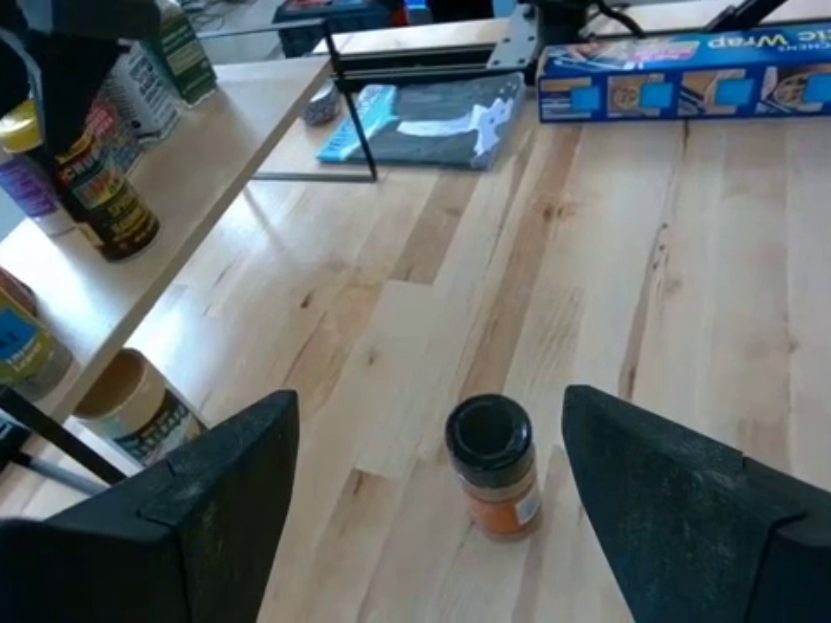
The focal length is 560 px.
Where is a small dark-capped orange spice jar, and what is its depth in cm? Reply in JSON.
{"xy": [489, 466], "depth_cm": 27.8}
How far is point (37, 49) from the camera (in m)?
0.284
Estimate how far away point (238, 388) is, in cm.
48.8
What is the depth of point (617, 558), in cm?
8.6
